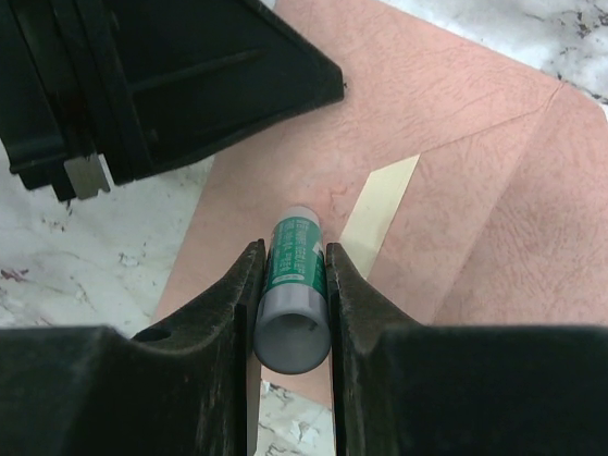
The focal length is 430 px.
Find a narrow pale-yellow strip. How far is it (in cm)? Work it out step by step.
Location: (377, 202)
Edge pixels: (356, 201), (392, 217)
Size in the image = sqrt((392 - 356)^2 + (217 - 201)^2) = 39 px
Physical size ≈ 1.6 cm
Depth = focal length * physical size / size in the image = 430 * 1.6 / 39 = 17.6 cm
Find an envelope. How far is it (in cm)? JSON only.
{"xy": [513, 230], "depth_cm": 16.8}
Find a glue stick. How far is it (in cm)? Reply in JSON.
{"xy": [290, 331], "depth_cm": 10.7}
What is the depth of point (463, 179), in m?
0.166
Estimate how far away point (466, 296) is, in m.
0.175
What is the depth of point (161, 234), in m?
0.185
